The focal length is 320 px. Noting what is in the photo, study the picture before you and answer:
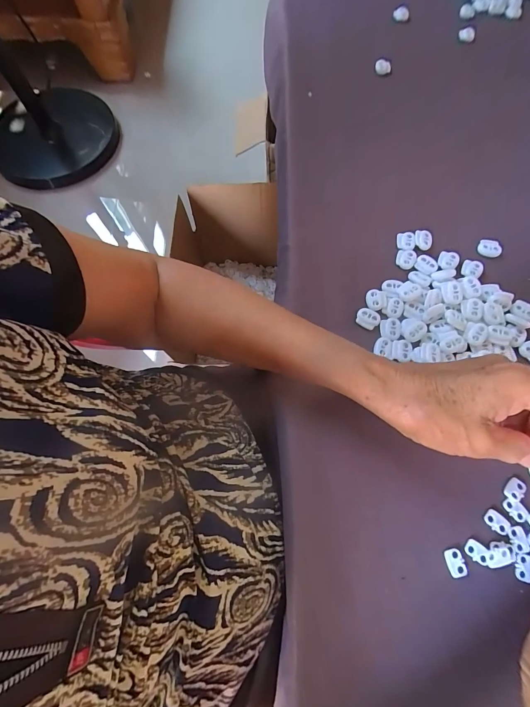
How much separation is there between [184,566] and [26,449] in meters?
0.130

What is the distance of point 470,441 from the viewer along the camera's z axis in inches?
7.89

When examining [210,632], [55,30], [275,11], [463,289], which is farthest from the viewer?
[55,30]

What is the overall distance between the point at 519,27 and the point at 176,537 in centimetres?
77.6

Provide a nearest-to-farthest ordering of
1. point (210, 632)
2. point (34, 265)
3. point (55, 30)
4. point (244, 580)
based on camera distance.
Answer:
point (34, 265) → point (210, 632) → point (244, 580) → point (55, 30)

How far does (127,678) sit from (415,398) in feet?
0.755

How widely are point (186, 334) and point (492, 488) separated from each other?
0.936 feet

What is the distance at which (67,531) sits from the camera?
148mm

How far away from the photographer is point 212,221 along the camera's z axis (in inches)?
29.51

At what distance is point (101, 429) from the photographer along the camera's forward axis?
17.9 centimetres

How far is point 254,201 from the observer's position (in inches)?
27.23

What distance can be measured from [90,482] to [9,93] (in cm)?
162.1

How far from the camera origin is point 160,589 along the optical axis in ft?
0.645

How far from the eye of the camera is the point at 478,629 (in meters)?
0.228

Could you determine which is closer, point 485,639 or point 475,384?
point 475,384

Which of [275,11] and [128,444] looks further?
[275,11]

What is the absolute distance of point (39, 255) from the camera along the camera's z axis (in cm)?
18.2

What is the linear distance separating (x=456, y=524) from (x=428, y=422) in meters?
0.117

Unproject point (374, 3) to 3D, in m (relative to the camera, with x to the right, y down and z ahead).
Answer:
(0.223, -0.713, 0.658)

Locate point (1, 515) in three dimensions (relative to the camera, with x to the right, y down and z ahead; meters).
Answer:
(-0.105, 0.065, 0.128)

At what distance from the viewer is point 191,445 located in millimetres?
266

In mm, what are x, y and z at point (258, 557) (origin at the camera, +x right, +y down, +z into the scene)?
(-5, 162, 256)

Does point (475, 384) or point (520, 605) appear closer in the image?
point (475, 384)
